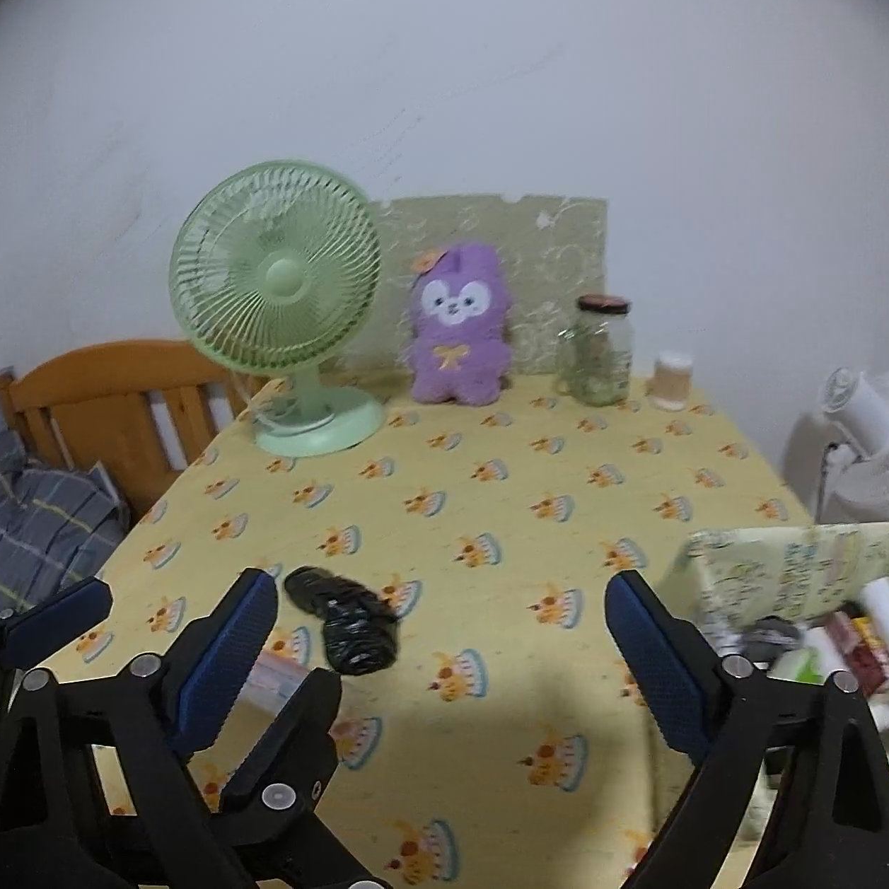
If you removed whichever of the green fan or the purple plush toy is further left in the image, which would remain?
the purple plush toy

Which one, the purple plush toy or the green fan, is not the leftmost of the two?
the purple plush toy

